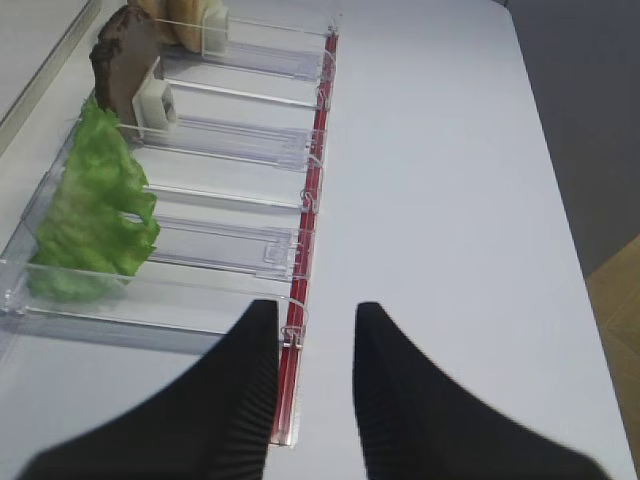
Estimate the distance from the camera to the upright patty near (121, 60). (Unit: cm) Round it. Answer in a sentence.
The depth is 32 cm.
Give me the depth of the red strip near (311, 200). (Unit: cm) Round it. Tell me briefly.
Depth: 37 cm.
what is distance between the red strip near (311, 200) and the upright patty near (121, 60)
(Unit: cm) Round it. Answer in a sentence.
It's about 16 cm.
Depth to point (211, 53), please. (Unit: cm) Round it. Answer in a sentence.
I'd estimate 45 cm.
